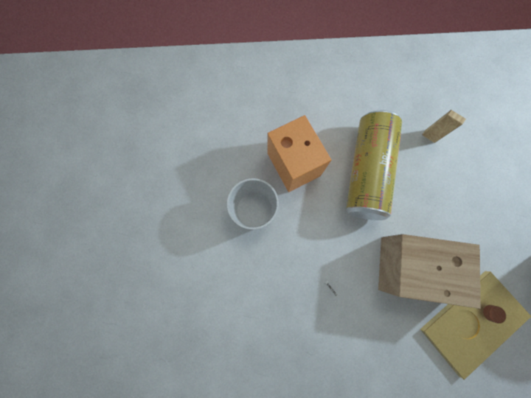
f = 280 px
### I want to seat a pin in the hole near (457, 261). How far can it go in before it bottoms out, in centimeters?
0.5 centimetres.

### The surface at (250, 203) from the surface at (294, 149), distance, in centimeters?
9.7 centimetres.

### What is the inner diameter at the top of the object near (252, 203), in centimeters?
5.7 centimetres.

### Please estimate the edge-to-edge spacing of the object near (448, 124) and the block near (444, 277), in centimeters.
14.2 centimetres.

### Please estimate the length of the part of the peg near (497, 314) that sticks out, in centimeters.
1.0 centimetres.

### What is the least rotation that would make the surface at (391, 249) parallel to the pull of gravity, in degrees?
0°.

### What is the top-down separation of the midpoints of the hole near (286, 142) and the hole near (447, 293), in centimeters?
23.9 centimetres.

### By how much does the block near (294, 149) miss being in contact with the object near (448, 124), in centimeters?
15.8 centimetres.

